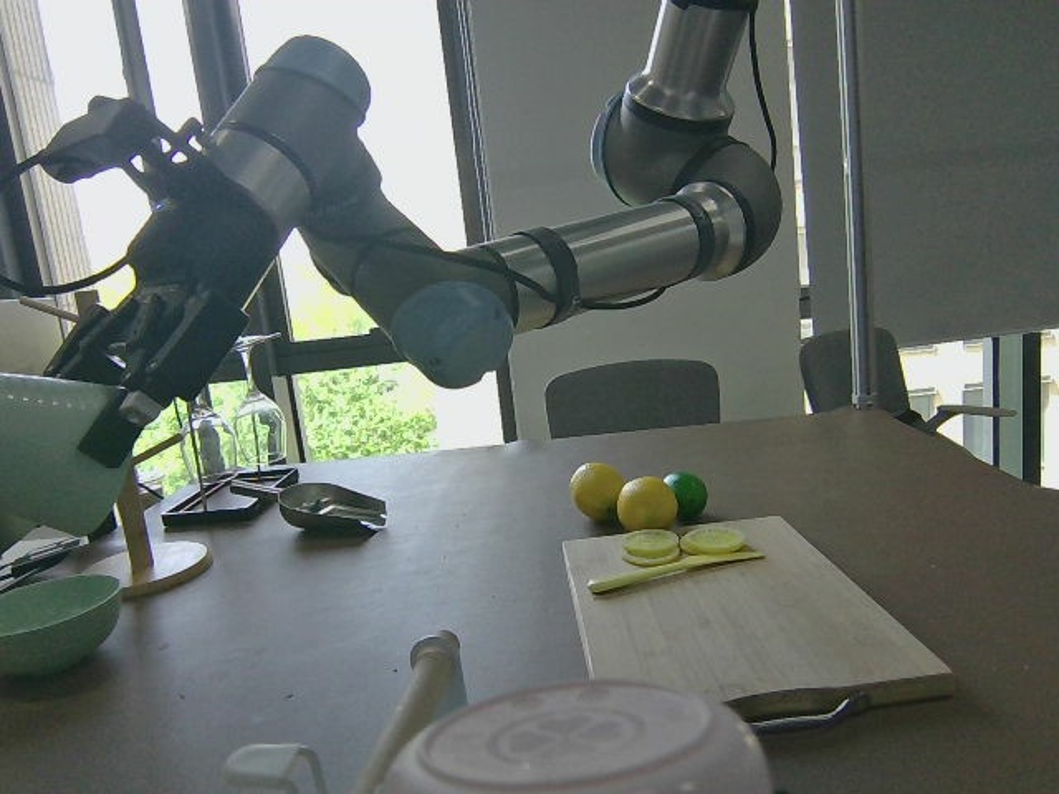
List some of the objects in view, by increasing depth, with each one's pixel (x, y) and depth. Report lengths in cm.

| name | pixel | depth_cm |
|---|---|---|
| wooden cutting board | [783, 632] | 60.4 |
| green bowl | [86, 626] | 68.2 |
| yellow knife | [596, 586] | 69.7 |
| lemon slice | [700, 540] | 76.3 |
| lemon slice | [654, 543] | 76.9 |
| yellow lemon | [644, 503] | 83.4 |
| green lime | [690, 492] | 88.5 |
| wooden stand | [146, 569] | 90.1 |
| yellow lemon | [594, 488] | 90.5 |
| metal scoop | [303, 505] | 101.7 |
| black office chair | [627, 396] | 191.5 |

